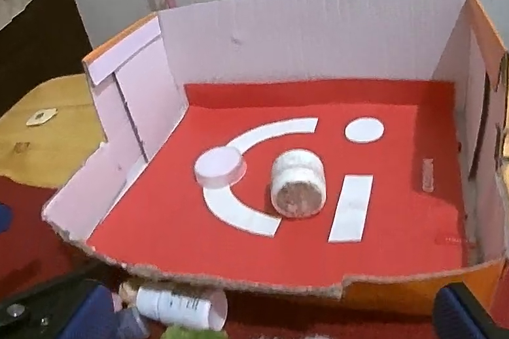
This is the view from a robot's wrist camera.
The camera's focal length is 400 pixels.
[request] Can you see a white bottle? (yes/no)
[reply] Yes
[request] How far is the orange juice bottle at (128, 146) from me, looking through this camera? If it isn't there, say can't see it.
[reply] can't see it
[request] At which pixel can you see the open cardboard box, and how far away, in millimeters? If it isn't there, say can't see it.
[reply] (307, 30), 327 mm
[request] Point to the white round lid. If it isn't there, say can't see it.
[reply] (218, 166)
